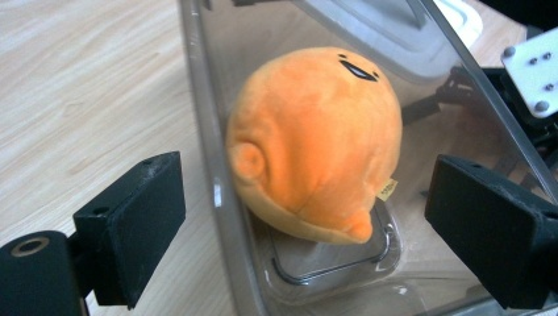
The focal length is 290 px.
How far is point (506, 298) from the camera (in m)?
0.070
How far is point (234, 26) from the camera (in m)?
0.342
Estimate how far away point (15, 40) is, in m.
0.303
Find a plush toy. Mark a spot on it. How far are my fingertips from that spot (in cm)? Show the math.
Where the fingertips would meet: at (303, 177), depth ≈ 11.4 cm
Plush toy: at (316, 138), depth ≈ 16.4 cm
Forward = object depth - fingertip depth = 16.4 - 11.4 = 5.0 cm
Right of the fingertips ≈ 1.2 cm
Down from the fingertips ≈ -1.9 cm
Straight-line distance = √(forward² + right² + down²) = √(5.0² + 1.2² + (-1.9)²) = 5.5 cm
